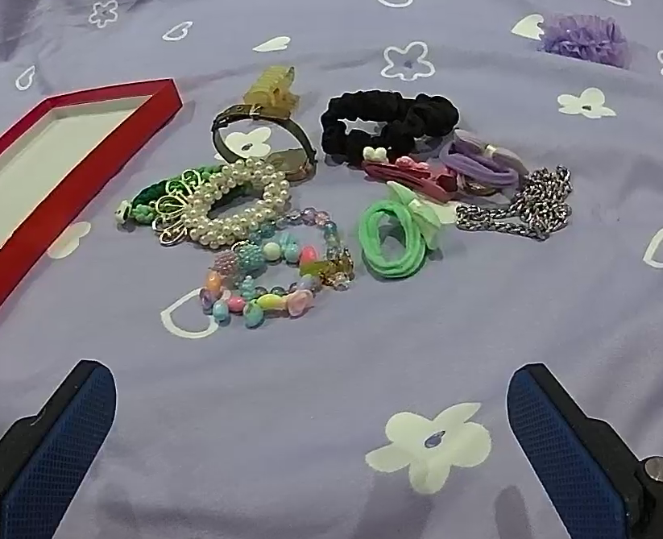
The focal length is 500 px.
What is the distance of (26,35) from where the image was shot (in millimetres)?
541

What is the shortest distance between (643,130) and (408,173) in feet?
0.534

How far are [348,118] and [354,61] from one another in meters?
0.108

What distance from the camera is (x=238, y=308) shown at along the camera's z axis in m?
0.236

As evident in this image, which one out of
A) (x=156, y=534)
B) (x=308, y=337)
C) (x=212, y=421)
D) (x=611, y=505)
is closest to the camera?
(x=611, y=505)

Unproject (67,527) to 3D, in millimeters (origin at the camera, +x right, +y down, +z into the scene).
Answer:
(-101, 105, 156)

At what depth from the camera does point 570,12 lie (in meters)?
0.391

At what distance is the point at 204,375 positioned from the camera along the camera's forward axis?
210 millimetres

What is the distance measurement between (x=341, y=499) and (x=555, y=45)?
359 millimetres

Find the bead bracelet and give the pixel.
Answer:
(274, 277)

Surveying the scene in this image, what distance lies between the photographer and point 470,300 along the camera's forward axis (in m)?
0.217

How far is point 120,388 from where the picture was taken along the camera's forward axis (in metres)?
0.209

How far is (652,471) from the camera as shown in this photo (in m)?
0.070

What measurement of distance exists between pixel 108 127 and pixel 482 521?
0.447m

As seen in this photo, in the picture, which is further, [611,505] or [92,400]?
[92,400]

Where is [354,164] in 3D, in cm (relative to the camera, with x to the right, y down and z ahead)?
(1.4, -6.5, 30.5)

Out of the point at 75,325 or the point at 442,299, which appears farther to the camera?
the point at 75,325

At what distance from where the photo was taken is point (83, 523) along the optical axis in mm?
157
